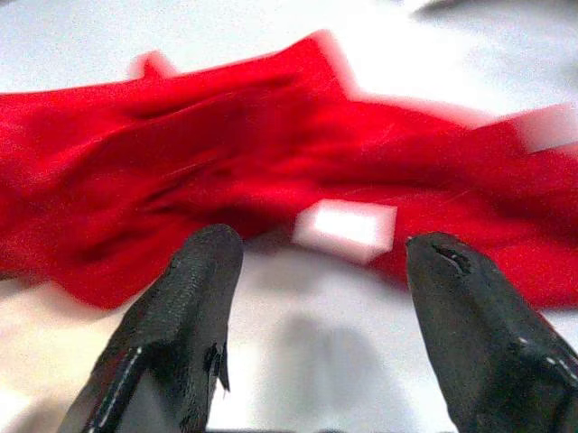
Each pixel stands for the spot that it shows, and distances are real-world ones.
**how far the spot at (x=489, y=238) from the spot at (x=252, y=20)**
9.9 in

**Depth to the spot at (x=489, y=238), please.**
6.1 in

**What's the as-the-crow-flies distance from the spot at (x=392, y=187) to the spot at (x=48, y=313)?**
6.0 in

